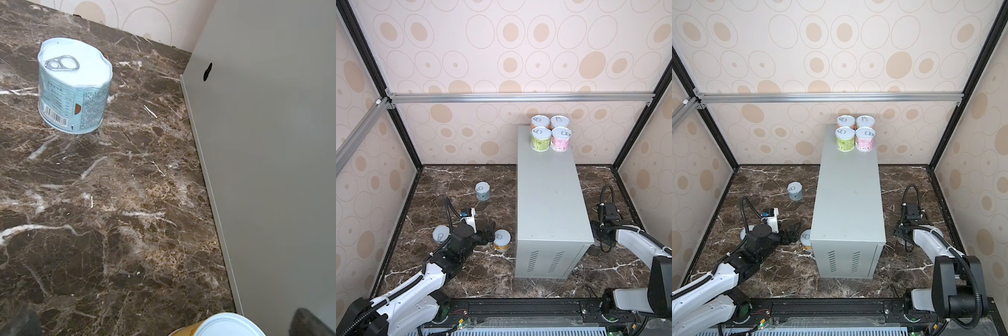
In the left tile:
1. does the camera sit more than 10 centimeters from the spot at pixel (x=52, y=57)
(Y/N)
Y
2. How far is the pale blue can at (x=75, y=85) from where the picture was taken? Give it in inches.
9.8 inches
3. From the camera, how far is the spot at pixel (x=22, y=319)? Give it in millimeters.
83 millimeters
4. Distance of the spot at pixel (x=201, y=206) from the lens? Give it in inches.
11.9 inches
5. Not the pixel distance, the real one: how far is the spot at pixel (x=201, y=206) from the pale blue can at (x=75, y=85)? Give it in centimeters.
18.4 centimeters
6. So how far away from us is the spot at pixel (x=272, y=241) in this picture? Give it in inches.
8.5 inches
